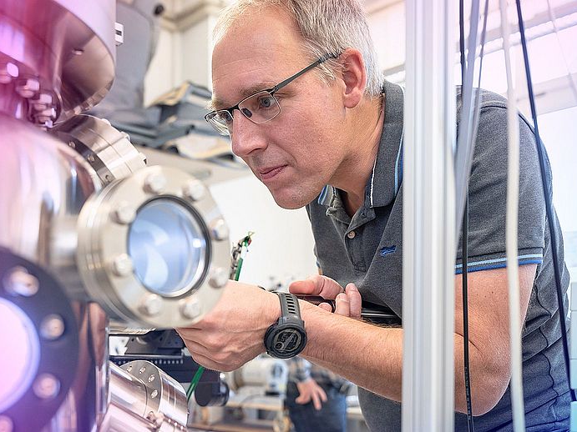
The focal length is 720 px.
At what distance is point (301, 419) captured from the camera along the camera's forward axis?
405 centimetres

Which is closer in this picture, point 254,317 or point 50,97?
point 50,97

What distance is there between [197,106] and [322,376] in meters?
1.86

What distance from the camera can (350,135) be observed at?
4.05ft

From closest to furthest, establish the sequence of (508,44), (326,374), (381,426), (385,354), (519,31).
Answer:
1. (508,44)
2. (519,31)
3. (385,354)
4. (381,426)
5. (326,374)

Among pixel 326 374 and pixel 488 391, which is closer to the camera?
pixel 488 391

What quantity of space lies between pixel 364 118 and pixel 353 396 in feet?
10.9

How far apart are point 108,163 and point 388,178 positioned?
2.39 ft

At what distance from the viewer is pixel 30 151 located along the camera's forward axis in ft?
1.41

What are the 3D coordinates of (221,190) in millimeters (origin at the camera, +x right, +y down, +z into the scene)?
(-501, -190, 5334)

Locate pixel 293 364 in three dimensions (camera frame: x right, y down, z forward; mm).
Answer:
(26, 862, 4164)

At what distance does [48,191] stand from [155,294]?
0.10 meters

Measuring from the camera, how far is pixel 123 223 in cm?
39

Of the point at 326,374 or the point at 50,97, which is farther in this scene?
the point at 326,374

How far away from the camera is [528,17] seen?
171 cm

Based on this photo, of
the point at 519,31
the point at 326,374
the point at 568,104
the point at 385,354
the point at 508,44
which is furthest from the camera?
the point at 326,374

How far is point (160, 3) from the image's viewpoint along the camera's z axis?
11.6 feet

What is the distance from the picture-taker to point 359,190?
1283 millimetres

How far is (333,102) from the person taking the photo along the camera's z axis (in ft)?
3.96

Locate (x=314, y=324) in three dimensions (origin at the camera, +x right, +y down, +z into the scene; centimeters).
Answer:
(3, 13, 89)

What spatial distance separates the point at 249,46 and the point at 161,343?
1.59 feet

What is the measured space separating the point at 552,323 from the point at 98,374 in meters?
0.89

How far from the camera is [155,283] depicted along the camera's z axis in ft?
1.33
